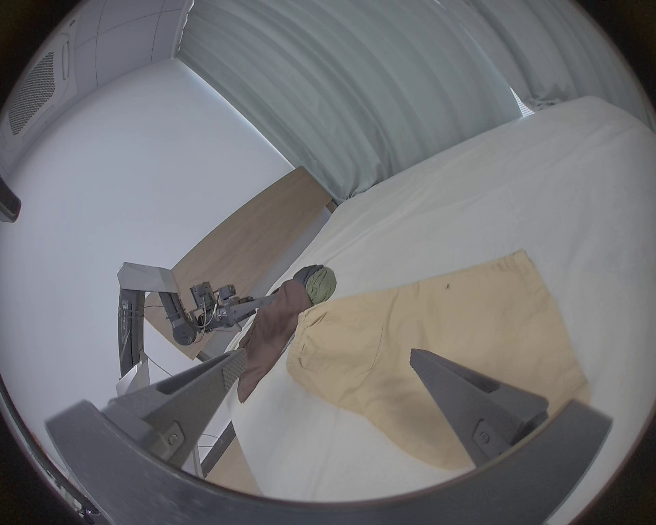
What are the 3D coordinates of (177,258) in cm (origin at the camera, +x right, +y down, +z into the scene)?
(-81.8, -2.8, 79.5)

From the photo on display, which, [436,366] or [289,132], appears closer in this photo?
[436,366]

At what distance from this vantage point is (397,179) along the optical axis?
0.929 metres

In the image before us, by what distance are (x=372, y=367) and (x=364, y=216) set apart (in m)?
0.717

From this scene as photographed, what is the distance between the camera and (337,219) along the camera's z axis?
1.136 metres

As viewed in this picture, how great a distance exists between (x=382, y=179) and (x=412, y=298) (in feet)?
3.626

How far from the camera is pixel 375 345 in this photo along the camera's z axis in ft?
0.908

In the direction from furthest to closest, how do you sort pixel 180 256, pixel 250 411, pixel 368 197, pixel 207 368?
1. pixel 368 197
2. pixel 180 256
3. pixel 250 411
4. pixel 207 368

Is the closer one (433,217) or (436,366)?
(436,366)

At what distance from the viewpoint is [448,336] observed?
211 mm

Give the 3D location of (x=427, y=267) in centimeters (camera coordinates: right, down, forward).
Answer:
(20.6, 0.9, 33.4)

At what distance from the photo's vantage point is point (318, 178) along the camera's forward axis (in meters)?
1.375

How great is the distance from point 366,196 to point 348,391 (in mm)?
1101

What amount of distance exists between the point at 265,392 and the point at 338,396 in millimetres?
269

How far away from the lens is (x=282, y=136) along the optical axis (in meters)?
1.207

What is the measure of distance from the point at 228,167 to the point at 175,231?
0.582m

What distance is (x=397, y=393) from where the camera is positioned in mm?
184

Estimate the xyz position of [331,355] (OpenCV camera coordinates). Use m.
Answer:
(0.008, 0.173, 0.312)

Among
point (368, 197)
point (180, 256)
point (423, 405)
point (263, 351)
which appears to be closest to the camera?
point (423, 405)

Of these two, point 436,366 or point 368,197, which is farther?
point 368,197

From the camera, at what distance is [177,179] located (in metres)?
0.847

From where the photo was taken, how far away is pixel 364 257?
55.3cm

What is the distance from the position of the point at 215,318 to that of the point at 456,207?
0.669 meters
